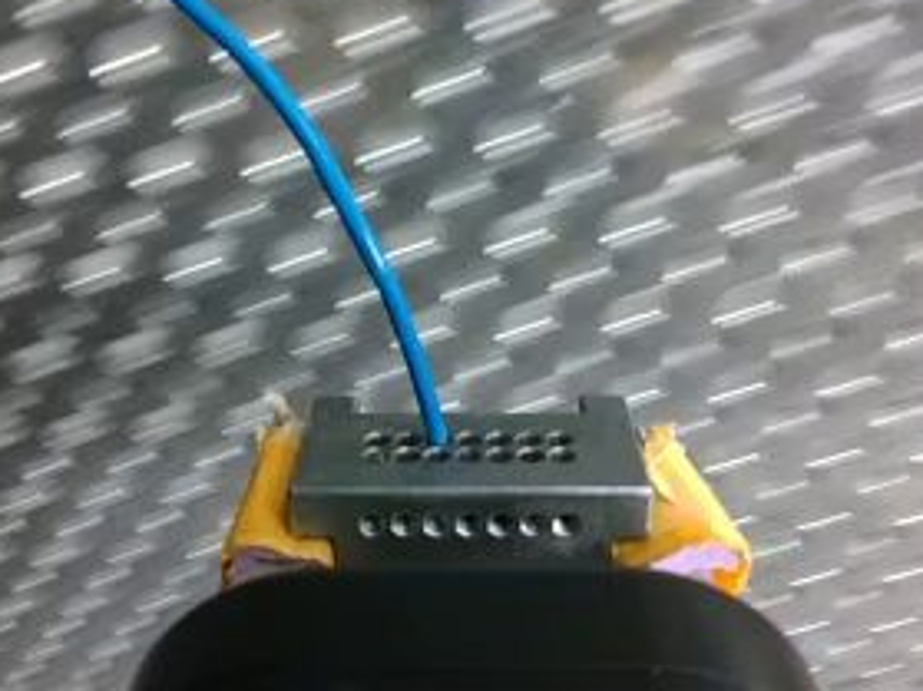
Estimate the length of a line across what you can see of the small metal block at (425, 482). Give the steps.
True span ≈ 4.3 cm
Edge pixels: (296, 482), (646, 482)
Span in the image = 646 - 296 = 350 px
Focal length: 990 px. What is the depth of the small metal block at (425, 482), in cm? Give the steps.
Depth = focal length * true span / span in the image = 990 * 4.3 / 350 = 12.2 cm
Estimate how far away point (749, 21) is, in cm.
14.8
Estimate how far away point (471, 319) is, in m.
0.188
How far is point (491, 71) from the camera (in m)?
0.156
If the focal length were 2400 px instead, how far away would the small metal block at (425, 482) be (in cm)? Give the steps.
Depth = focal length * true span / span in the image = 2400 * 4.3 / 350 = 29.5 cm
